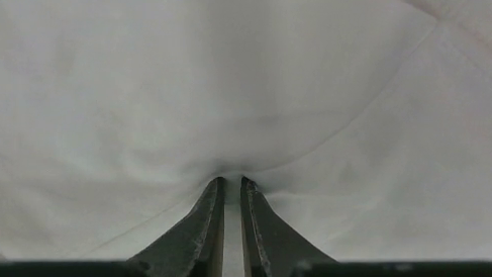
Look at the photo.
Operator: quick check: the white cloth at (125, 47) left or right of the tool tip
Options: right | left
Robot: left
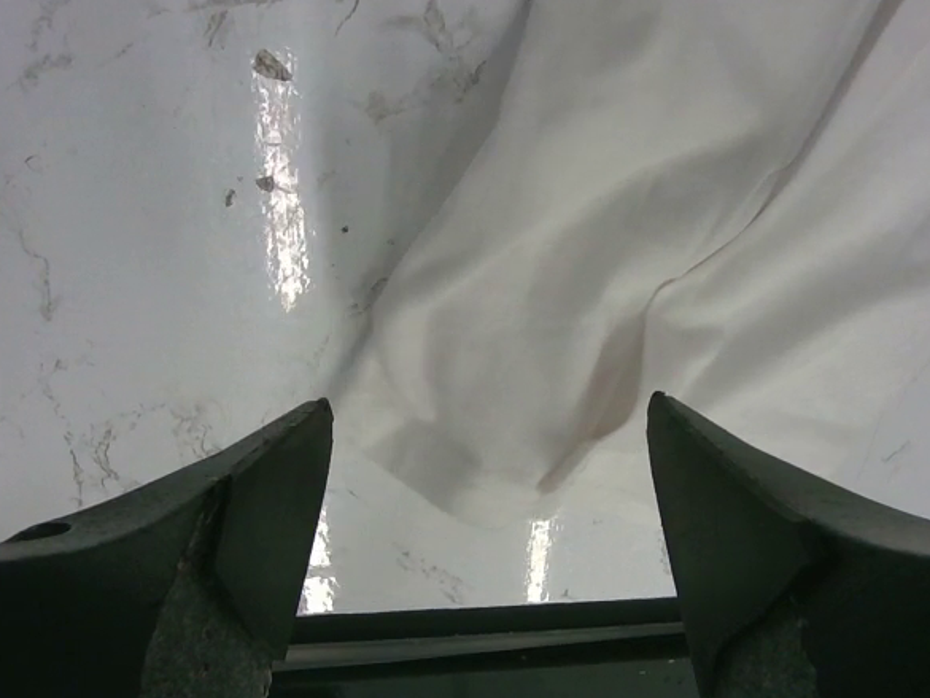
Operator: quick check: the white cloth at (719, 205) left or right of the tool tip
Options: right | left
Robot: right
